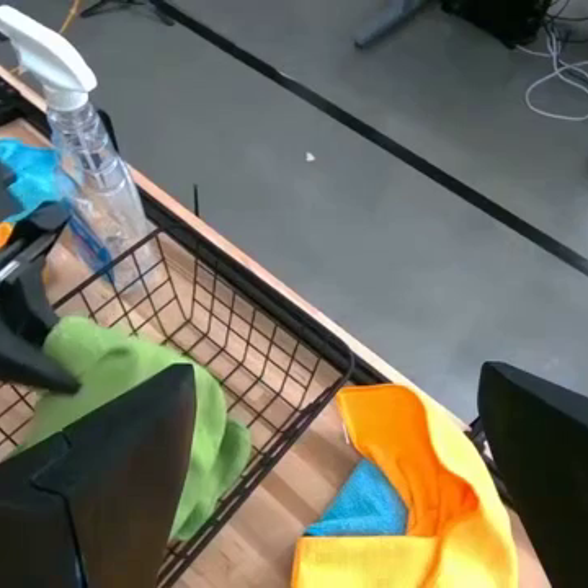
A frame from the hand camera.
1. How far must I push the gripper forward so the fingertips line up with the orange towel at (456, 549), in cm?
Approximately 23.5 centimeters.
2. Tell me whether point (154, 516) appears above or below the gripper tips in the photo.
In the photo, point (154, 516) is below the gripper tips.
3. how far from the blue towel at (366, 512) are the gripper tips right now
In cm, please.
About 39.6 centimeters straight-line.
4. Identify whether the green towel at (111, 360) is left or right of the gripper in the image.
Going by the photo, left.
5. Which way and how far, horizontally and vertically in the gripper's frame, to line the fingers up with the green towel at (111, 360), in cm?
It's 12.2 centimeters to the left and 9.5 centimeters down in the gripper's frame.
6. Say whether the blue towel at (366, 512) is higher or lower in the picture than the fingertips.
In the picture, the blue towel at (366, 512) appears lower than the fingertips.
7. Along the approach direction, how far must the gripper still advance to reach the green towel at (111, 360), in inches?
It's 7.6 inches.
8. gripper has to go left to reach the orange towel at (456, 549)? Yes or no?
No
